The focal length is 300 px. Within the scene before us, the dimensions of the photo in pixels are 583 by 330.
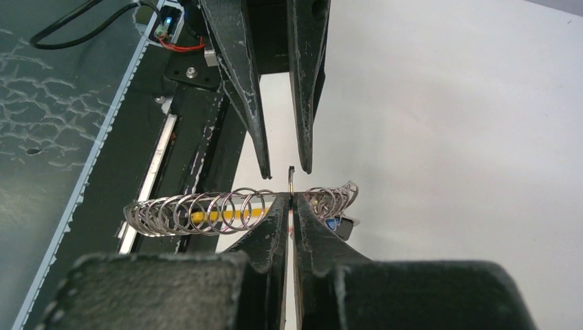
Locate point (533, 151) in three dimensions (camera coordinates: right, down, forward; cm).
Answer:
(36.3, -2.1, 44.4)

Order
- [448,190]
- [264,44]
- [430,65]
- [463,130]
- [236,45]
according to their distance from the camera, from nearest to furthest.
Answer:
1. [236,45]
2. [264,44]
3. [448,190]
4. [463,130]
5. [430,65]

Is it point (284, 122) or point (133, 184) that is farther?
point (284, 122)

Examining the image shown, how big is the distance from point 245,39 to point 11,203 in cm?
34.5

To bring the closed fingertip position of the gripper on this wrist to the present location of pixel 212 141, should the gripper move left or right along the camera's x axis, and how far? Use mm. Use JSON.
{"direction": "left", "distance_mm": 102}

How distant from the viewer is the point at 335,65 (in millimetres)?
438

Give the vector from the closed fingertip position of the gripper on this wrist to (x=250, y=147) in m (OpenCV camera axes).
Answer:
(-0.054, -0.040, 0.230)

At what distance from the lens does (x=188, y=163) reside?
0.358 m

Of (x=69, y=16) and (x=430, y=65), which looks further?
(x=430, y=65)

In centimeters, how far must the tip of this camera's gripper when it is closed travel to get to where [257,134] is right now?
3.7

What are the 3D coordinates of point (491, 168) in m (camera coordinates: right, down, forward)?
(0.286, 0.005, 0.424)

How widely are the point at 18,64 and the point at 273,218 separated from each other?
17.45 inches

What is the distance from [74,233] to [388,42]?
1.622ft

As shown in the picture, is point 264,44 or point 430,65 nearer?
point 264,44

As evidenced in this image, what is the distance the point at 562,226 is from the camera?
41.2 centimetres

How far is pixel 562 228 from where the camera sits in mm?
411

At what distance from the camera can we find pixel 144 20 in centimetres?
40.8

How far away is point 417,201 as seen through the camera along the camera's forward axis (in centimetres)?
39.1

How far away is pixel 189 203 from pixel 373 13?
18.15 inches

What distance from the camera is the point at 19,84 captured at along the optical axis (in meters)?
0.354

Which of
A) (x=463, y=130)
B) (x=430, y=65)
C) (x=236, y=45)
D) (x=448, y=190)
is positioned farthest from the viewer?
(x=430, y=65)

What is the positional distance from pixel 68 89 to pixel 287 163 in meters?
0.285

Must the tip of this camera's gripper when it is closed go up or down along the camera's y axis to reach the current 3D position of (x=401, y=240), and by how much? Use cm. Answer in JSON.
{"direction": "down", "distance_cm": 7.7}

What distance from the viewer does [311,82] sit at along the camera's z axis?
147 millimetres

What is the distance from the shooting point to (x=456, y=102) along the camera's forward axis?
17.74 inches

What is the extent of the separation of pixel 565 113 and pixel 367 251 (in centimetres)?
41.7

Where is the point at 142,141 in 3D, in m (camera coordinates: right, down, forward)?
(-0.183, -0.029, 0.356)
